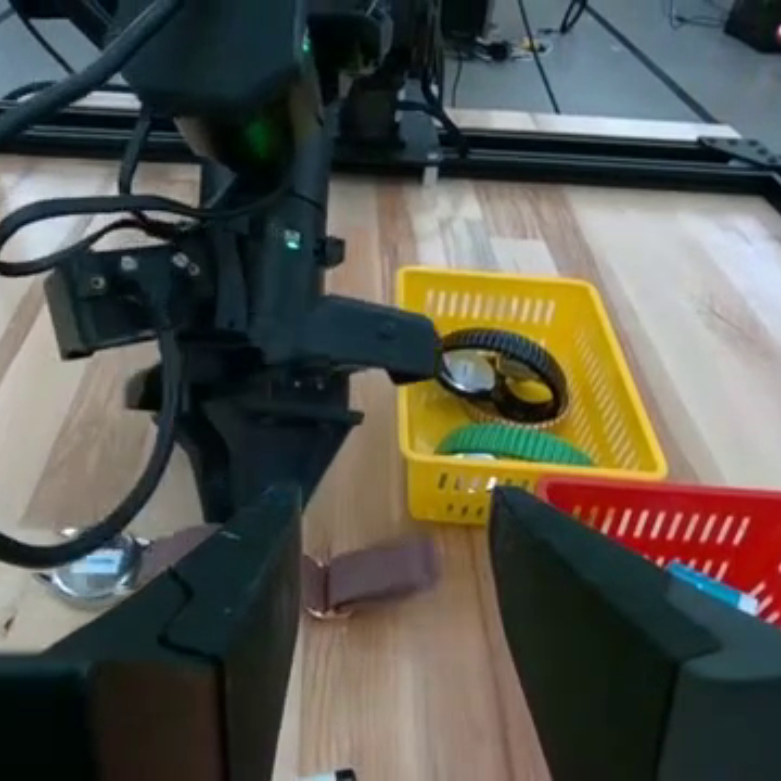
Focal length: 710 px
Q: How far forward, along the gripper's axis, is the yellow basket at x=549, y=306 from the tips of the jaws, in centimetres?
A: 30.1
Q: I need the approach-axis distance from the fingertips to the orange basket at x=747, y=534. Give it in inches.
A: 6.1
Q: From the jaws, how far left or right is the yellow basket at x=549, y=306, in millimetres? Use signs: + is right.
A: 114
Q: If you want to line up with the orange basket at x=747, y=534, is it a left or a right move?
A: right
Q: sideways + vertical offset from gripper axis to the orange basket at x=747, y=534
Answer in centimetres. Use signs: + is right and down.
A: 16.1, 10.1
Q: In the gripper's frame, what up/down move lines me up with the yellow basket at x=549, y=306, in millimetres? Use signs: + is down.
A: 40
